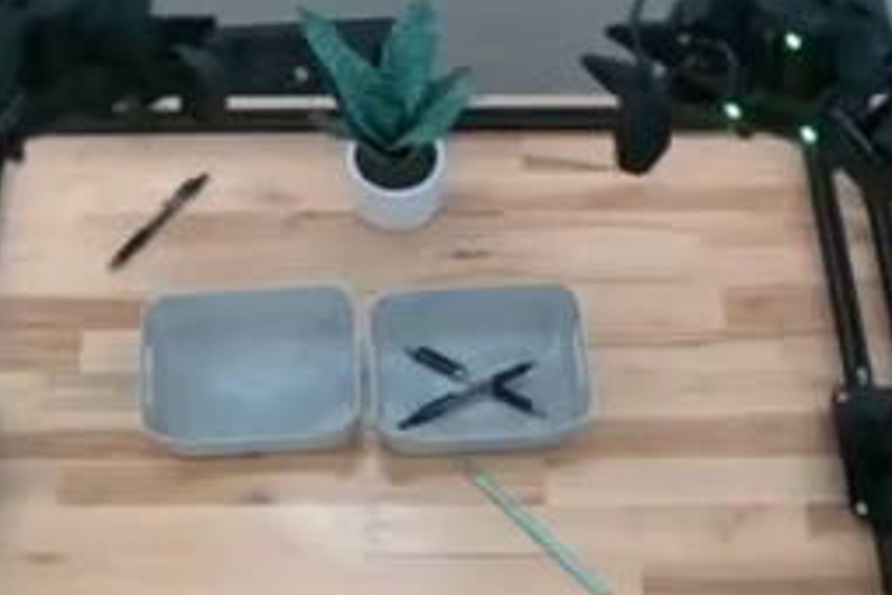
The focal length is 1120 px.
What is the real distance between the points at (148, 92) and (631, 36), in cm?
39.0
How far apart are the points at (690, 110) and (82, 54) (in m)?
0.462
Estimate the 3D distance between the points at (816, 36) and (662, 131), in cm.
13.7
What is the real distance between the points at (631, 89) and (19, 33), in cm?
43.5
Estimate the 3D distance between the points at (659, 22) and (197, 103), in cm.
37.0
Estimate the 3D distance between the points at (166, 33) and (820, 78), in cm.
51.0
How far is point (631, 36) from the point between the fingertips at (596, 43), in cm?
2.9
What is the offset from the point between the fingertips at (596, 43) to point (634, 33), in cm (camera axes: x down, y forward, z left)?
-0.7, -0.8, -3.0
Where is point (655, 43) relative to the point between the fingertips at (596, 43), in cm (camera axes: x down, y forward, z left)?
0.2, -1.1, -4.6
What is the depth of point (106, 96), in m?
0.842
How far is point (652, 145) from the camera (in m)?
0.824
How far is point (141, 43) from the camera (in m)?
0.841
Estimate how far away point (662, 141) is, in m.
0.836
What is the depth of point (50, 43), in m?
0.764
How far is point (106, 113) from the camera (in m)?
0.854
